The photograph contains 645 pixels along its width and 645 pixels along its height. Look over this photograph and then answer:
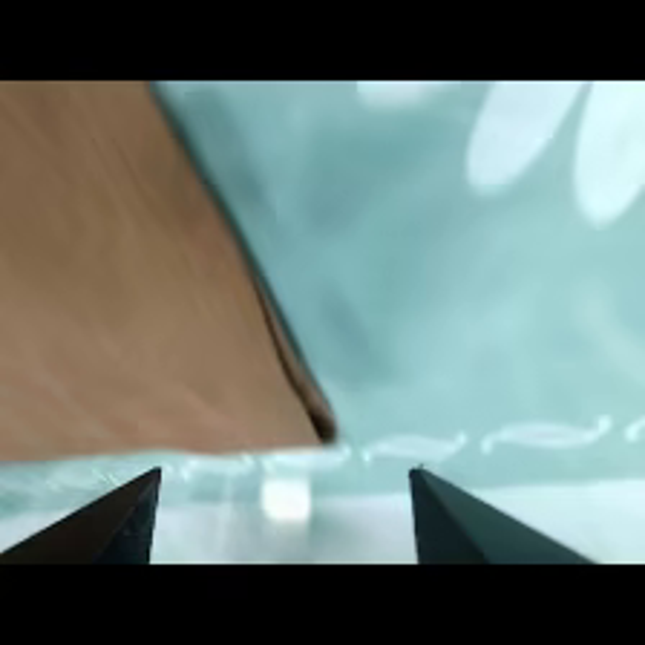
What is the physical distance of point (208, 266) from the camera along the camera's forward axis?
19.6 cm

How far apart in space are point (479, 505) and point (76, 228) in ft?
0.457

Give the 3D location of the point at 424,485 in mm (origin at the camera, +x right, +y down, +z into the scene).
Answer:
(40, 35, 182)

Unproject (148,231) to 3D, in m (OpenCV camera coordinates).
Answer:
(-0.039, -0.037, 0.193)

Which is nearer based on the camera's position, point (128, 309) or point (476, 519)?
point (476, 519)

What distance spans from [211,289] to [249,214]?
31 millimetres

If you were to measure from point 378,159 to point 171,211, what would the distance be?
0.200 feet

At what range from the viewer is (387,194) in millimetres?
165

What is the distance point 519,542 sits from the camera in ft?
0.463

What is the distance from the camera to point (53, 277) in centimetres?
21.8

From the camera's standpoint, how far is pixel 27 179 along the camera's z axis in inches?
7.59

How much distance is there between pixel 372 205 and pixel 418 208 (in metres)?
0.012

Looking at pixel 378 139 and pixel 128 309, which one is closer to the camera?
pixel 378 139

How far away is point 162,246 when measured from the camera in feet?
0.642

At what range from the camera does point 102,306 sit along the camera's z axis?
0.724 ft

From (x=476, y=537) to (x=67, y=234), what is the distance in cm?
14.5

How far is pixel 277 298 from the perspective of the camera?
0.648 ft

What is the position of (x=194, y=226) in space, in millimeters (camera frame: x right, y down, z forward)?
(-24, -38, 187)

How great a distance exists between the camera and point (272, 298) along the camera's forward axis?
0.198 m
